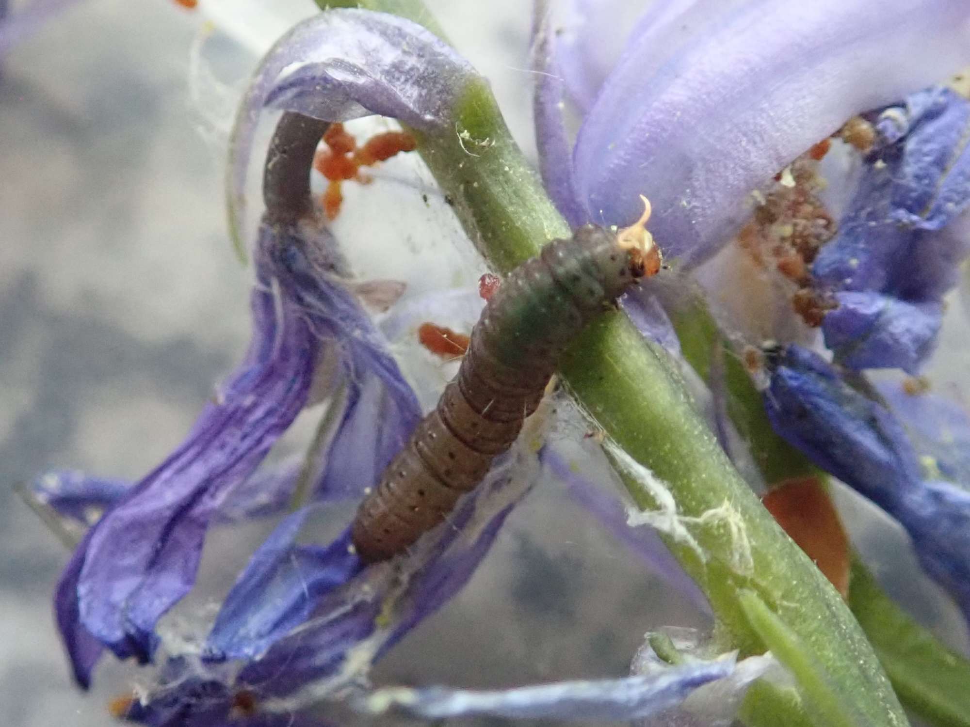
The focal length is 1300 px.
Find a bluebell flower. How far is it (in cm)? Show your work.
Location: (235, 450)
Edge pixels: (69, 651), (356, 302)
Span in pixels = √((356 - 69)² + (651 - 302)²) = 452 px
Actual span ≈ 1.5 cm
Distance from the camera = focal length · actual span / span in pixels = 1300 · 1.5 / 452 = 4.3 cm
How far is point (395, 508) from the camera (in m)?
0.043
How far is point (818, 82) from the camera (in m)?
0.039
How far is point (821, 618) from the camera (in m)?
0.036
